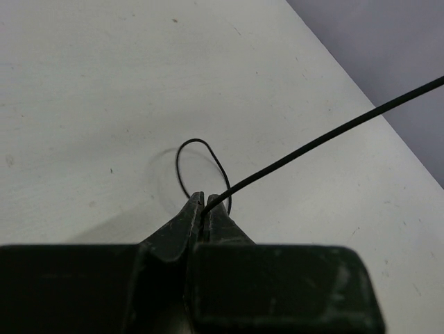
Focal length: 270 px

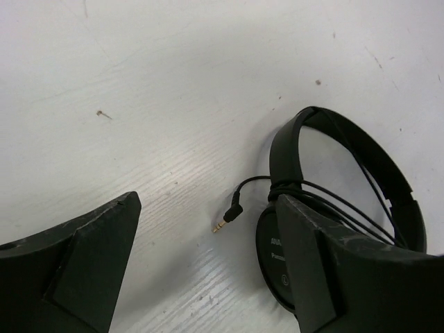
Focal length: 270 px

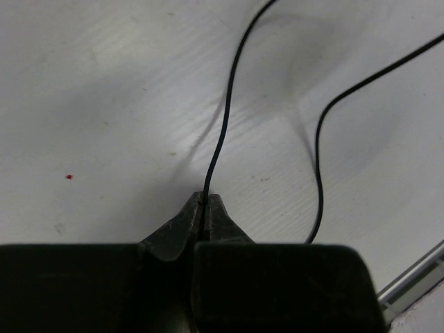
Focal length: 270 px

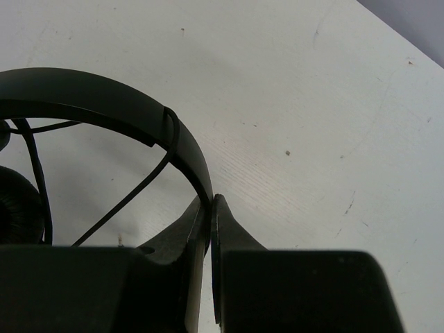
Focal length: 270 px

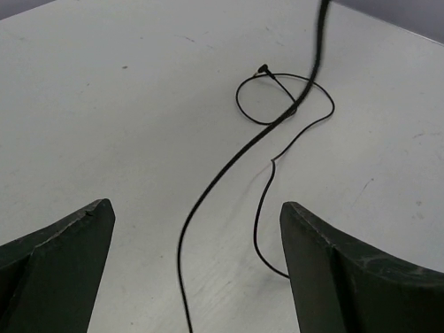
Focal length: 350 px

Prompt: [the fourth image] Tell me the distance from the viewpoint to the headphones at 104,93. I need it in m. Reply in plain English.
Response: About 0.093 meters from the camera.

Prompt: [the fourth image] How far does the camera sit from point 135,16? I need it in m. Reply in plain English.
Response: I'd say 0.341 meters.

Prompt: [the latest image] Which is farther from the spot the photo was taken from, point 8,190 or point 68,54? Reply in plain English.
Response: I think point 68,54.

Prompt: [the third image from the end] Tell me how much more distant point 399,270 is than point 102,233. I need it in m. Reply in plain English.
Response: Looks like 0.085 meters.

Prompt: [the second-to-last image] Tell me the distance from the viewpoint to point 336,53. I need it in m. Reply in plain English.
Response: It's about 0.354 meters away.

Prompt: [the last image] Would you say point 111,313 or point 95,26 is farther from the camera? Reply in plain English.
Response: Point 95,26.

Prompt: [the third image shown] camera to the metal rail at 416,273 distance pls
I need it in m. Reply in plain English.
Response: It's roughly 0.238 meters from the lens.

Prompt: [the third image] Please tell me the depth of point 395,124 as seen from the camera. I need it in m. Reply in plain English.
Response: It's 0.179 meters away.

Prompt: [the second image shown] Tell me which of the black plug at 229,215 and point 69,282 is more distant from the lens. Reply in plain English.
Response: The black plug at 229,215 is the farther one.

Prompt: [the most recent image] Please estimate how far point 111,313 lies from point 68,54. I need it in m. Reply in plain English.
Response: Just about 0.356 meters.

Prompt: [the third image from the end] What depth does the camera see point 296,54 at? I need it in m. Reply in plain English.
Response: Close to 0.144 meters.

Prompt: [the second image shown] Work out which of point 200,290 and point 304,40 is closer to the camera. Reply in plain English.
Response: point 200,290

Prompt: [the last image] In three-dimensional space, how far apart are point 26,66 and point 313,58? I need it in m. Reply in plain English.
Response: Somewhere around 0.391 meters.

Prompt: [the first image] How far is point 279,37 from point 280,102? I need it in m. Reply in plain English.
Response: It comes to 0.183 meters.

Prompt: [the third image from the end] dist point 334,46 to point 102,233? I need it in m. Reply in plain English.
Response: My estimate is 0.161 meters.

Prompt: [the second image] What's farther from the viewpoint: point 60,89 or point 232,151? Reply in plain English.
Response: It would be point 232,151.

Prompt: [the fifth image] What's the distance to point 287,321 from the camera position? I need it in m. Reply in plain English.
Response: The depth is 0.268 meters.

